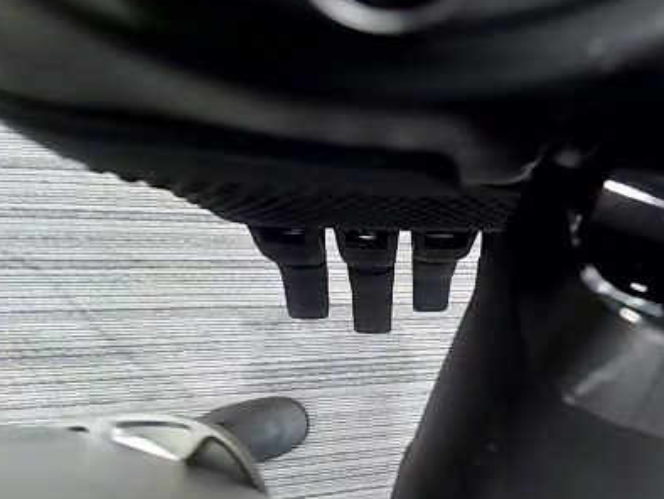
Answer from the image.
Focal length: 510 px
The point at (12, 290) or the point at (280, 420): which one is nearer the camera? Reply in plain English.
It's the point at (280, 420).
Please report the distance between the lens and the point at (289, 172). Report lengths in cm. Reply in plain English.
Depth: 7.0 cm.
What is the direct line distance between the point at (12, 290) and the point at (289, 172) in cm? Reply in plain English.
Straight line: 65.6 cm.
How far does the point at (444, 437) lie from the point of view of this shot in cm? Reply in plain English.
Roughly 7.1 cm.
